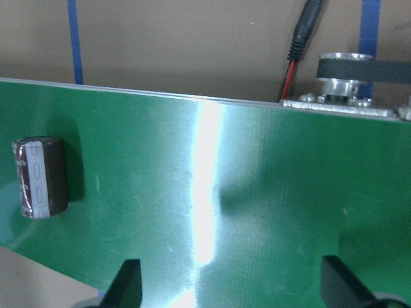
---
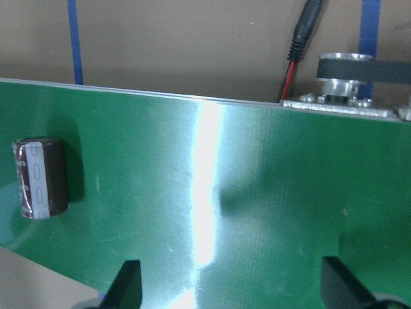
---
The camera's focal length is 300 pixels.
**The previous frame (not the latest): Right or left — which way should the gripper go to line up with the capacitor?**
Left.

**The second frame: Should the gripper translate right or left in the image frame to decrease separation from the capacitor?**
Left.

